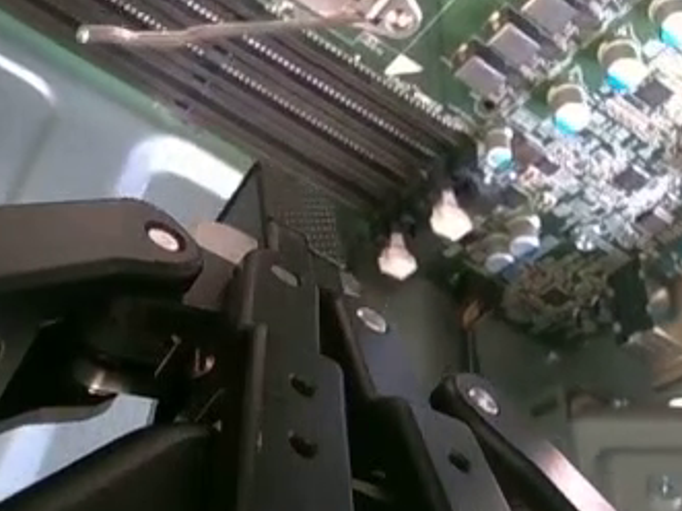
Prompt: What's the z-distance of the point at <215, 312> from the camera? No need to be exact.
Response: ~109 mm

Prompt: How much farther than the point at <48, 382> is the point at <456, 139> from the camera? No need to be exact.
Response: ~104 mm

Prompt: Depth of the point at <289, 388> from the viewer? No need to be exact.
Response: ~89 mm

